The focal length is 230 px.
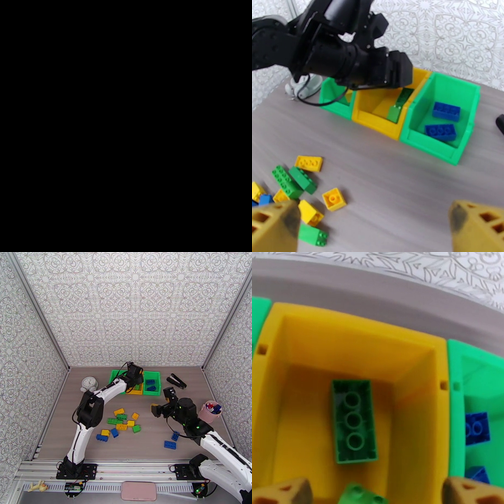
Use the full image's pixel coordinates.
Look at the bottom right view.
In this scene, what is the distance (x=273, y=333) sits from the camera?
0.116 m

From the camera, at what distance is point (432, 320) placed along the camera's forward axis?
0.851 feet

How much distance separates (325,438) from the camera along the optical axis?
18.0cm

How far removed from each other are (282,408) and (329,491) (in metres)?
0.080

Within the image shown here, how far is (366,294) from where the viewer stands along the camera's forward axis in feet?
0.794

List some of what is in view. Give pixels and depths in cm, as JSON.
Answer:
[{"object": "long dark green brick", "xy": [354, 421], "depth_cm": 17.4}, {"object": "yellow bin", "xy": [307, 342], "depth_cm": 15.3}]

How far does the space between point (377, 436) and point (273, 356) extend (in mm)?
113

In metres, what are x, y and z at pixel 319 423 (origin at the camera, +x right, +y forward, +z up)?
(-0.048, 0.183, -0.038)

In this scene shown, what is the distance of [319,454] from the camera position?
17.5 cm

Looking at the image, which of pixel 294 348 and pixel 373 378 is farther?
pixel 373 378

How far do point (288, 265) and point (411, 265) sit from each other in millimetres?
160

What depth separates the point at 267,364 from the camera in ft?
0.372

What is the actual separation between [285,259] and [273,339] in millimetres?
190

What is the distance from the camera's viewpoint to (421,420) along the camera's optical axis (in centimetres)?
15.2

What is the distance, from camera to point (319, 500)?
16.2 centimetres

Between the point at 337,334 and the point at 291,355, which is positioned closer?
the point at 337,334

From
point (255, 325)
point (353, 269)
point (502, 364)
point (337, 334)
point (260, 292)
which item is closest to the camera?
point (255, 325)

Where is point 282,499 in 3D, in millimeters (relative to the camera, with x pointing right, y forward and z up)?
(-33, 65, -43)
